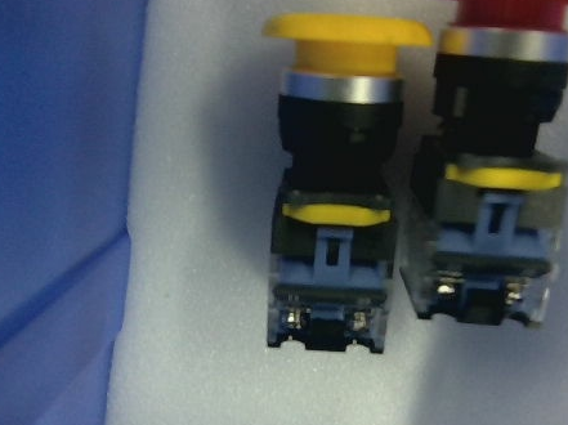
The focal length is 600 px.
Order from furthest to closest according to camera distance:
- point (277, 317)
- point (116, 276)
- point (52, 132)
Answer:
point (116, 276) → point (277, 317) → point (52, 132)

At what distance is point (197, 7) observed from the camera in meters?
0.174

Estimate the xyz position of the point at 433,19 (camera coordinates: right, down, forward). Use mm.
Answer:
(42, -54, 170)

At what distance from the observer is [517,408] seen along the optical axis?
199mm

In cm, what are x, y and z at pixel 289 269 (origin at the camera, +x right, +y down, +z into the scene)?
(0.1, 1.5, 15.0)

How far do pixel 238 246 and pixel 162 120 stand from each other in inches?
1.80

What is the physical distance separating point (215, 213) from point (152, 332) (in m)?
0.049

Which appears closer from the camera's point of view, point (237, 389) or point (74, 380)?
point (74, 380)

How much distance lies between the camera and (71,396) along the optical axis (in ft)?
0.559

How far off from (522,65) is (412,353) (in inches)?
4.03

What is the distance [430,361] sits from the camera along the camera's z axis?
0.197 meters

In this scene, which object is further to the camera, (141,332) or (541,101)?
(141,332)

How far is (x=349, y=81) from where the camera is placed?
137mm

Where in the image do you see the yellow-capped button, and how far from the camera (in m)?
(335, 183), 0.145 m

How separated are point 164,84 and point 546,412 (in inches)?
6.52

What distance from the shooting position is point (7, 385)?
0.127 m

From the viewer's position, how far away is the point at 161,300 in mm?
199

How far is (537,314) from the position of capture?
0.500ft

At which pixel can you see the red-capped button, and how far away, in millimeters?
(500,157), 140 millimeters
